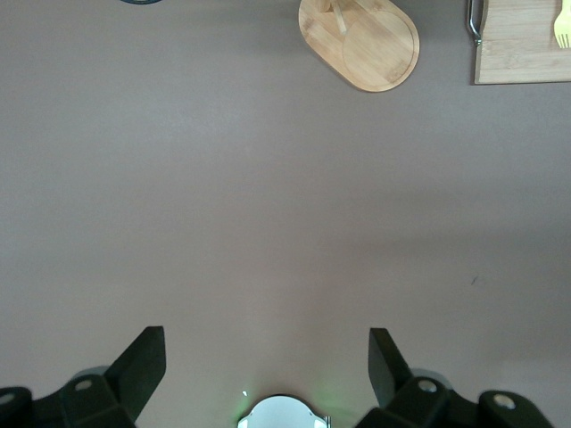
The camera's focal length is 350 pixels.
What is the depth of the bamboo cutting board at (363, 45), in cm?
58.7
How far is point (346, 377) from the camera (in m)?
0.713
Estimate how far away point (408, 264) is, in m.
0.660
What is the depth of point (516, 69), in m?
0.569
